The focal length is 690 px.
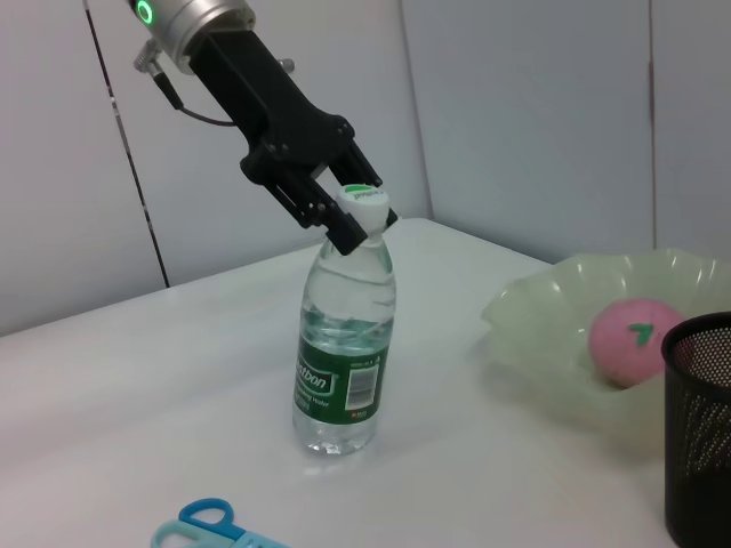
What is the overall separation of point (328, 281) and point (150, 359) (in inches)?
12.45

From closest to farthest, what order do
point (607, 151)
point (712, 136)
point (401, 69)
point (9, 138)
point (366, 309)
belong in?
point (366, 309)
point (712, 136)
point (607, 151)
point (9, 138)
point (401, 69)

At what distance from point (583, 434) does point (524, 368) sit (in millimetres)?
56

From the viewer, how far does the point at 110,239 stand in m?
0.835

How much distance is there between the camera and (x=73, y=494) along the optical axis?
1.583 ft

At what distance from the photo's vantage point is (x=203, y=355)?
0.660 m

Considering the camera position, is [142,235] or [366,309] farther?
[142,235]

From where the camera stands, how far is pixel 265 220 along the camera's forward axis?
911mm

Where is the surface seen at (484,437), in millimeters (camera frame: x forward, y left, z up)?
(469, -75, -110)

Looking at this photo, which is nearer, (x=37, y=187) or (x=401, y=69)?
(x=37, y=187)

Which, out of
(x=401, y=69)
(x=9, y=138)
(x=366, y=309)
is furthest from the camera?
(x=401, y=69)

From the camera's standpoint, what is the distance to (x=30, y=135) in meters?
0.767

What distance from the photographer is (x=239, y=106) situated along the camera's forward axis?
41.1 cm

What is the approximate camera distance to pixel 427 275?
76.5 cm

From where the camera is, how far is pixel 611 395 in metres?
0.407

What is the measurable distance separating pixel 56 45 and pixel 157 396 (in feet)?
1.364

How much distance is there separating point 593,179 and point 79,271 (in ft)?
1.932

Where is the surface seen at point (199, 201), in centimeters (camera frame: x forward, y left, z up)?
(86.9, 21.8, 9.3)

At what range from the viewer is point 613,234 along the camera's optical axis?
662 mm

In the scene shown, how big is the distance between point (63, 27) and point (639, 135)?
59.7 centimetres

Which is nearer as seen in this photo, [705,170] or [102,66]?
[705,170]

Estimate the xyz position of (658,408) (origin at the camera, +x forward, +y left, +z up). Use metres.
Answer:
(0.406, -0.166, -0.077)

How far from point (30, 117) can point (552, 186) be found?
568mm
